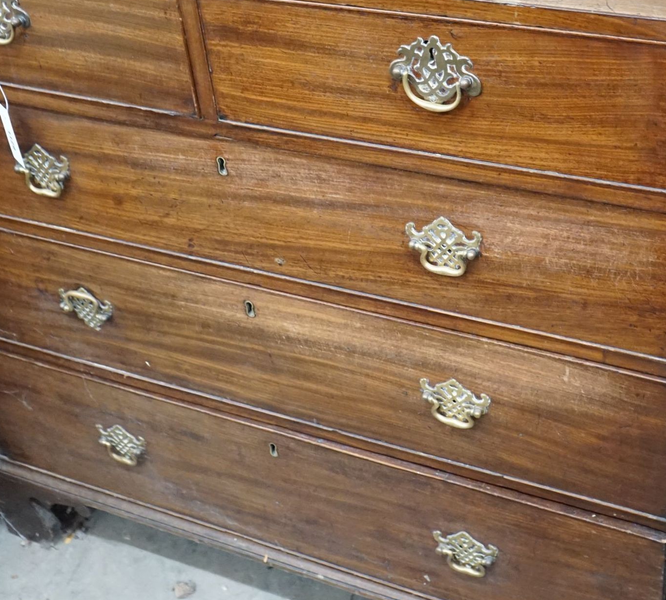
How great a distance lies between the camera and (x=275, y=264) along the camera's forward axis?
1361 millimetres

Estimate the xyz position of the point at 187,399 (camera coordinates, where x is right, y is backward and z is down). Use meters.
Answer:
(-0.20, -1.60, 0.14)

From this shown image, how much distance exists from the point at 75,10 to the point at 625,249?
0.63 m

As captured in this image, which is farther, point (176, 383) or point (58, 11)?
point (176, 383)

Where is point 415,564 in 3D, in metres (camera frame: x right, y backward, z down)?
(0.11, -1.59, 0.36)

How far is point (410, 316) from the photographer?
1314mm

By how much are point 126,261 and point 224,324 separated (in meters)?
0.15

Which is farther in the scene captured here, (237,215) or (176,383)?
(176,383)

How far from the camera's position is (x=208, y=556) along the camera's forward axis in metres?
1.93

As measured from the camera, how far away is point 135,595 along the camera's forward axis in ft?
6.19

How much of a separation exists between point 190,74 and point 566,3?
1.39 ft

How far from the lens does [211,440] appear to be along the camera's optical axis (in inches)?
64.1

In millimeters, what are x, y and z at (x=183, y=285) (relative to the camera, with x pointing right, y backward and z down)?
(-189, -1461, -18)

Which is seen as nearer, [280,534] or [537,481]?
[537,481]

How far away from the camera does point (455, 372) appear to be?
1.33 m

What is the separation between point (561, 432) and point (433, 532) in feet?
0.96

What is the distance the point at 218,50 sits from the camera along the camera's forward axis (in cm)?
119

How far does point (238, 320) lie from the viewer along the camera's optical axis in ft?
4.77

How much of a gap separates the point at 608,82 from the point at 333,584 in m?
0.92

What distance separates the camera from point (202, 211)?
136cm

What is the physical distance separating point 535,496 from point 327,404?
279mm

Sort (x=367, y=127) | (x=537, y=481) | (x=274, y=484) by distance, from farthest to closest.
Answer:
(x=274, y=484), (x=537, y=481), (x=367, y=127)

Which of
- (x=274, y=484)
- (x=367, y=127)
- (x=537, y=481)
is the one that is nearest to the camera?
(x=367, y=127)
